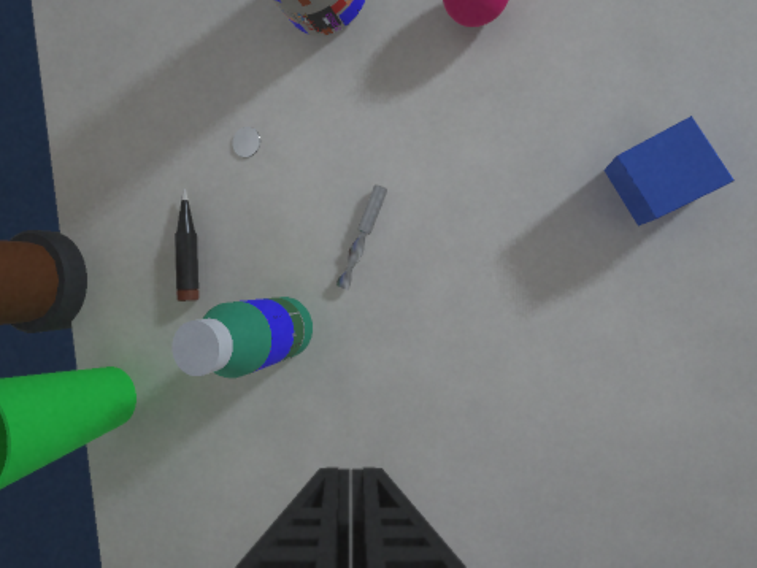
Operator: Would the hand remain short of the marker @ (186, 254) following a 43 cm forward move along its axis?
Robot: No.
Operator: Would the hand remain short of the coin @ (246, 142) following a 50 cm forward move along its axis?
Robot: No.
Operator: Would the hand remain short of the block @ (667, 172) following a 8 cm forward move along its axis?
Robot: Yes.
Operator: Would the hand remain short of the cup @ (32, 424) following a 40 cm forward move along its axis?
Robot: No.
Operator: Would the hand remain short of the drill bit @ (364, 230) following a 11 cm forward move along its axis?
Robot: Yes.
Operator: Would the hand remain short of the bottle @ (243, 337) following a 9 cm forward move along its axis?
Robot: Yes.
